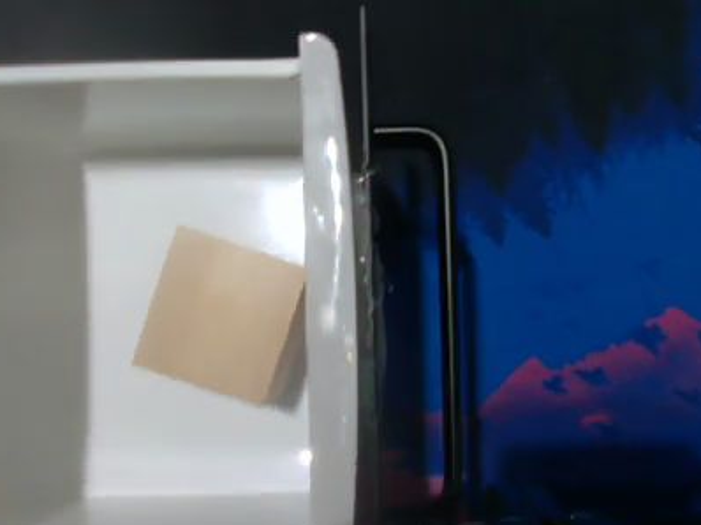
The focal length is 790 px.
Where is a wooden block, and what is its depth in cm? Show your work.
Pixel: (222, 316)
Edges: (210, 388), (255, 250)
Apparent size = √((255 - 210)² + (388 - 250)²) = 145 px
Physical size ≈ 4.9 cm
Distance from the camera = focal length · physical size / apparent size = 790 · 4.9 / 145 = 26.7 cm
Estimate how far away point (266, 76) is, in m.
0.24
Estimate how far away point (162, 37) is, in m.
0.43
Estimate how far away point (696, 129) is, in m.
0.41
